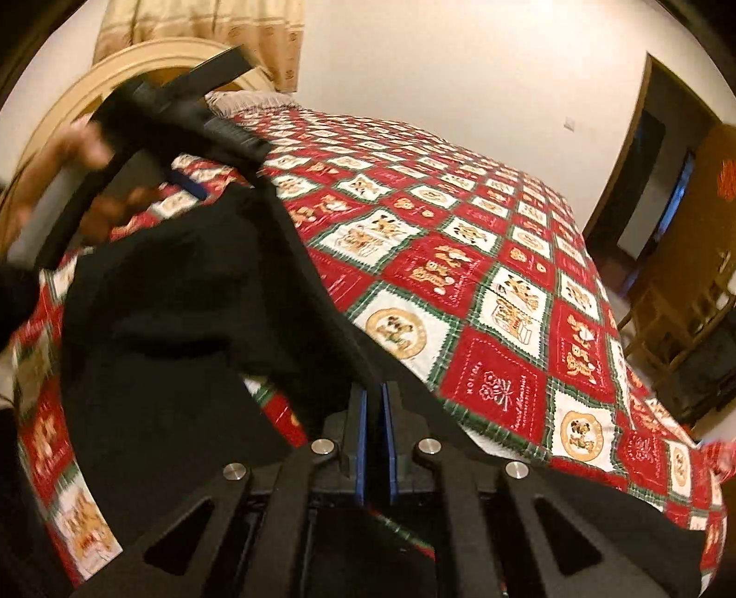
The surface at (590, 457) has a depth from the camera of 15.3 centimeters.
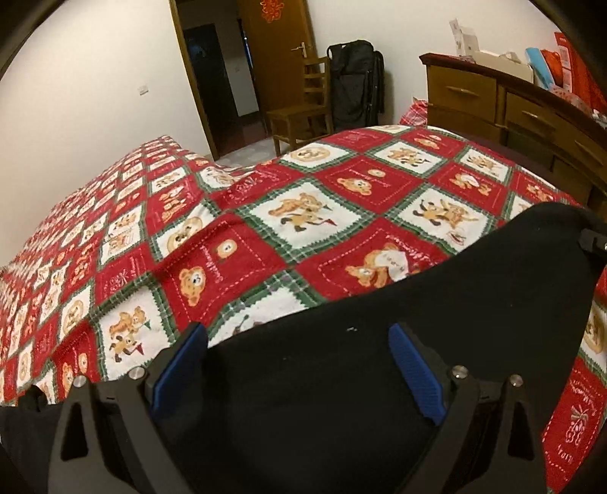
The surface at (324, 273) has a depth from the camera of 15.0 centimeters.
